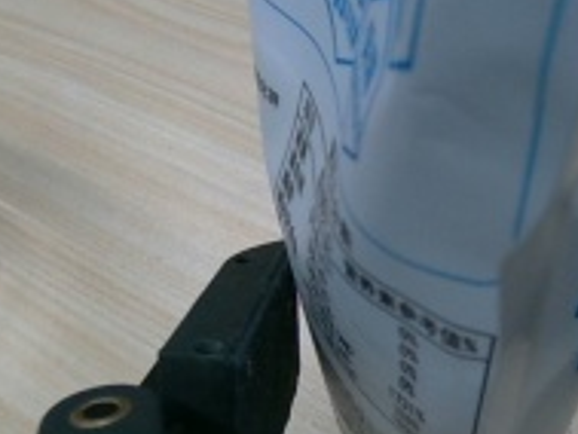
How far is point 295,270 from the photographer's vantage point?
8.6 cm

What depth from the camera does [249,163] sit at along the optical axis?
0.229 meters

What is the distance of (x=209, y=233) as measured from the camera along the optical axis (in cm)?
21.2

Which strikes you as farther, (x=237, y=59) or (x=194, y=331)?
(x=237, y=59)

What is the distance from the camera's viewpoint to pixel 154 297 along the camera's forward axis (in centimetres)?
20.0

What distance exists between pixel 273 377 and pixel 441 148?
4.5 cm

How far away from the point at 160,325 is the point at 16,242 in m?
0.059

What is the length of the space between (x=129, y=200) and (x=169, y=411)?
0.523ft

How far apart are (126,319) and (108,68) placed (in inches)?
4.62

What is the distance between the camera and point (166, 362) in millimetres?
74

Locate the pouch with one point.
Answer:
[475, 142]

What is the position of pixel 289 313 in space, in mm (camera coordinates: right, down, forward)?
(0, 13, 92)

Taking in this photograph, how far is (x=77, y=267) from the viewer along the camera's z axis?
0.212 metres

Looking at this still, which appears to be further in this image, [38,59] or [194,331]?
[38,59]

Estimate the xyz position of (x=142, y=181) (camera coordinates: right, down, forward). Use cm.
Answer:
(-4.7, -1.1, 23.1)

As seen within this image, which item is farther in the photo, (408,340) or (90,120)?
(90,120)

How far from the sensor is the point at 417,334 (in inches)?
2.48

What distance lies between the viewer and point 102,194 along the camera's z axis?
0.753ft
